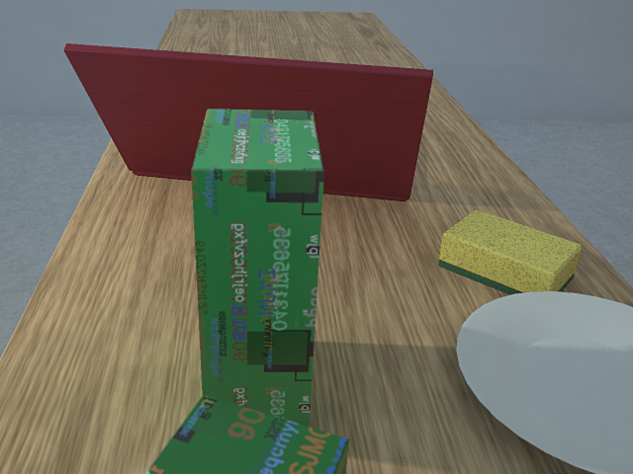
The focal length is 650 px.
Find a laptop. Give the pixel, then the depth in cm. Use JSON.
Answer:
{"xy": [182, 88], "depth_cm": 57.6}

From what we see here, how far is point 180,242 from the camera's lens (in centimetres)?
60.0

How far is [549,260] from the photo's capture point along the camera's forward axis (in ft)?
1.758

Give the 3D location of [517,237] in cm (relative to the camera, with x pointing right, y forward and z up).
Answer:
(17.5, 56.8, 0.0)

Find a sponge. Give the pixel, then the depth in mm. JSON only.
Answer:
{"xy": [508, 255], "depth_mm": 540}

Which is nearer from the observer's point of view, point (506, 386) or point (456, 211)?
point (506, 386)

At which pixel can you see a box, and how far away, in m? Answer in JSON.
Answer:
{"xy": [258, 257], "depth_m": 0.336}

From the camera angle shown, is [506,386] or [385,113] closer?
[506,386]

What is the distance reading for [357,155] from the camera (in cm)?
63.5

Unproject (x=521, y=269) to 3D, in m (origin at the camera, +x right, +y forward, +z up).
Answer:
(0.167, 0.533, -0.026)

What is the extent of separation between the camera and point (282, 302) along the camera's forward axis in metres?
0.351

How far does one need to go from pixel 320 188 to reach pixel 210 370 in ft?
0.428

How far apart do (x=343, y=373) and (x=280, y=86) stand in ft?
0.831

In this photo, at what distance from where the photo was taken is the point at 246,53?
4.091 ft

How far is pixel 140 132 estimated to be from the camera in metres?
0.650

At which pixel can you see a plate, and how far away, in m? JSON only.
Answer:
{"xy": [593, 382], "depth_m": 0.452}

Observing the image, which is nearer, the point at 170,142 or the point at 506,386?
the point at 506,386

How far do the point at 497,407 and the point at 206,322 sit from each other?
0.191m

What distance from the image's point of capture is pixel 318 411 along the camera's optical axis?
0.419 meters

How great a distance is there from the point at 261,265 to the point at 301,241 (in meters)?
0.025

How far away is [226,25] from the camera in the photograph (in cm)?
147.7
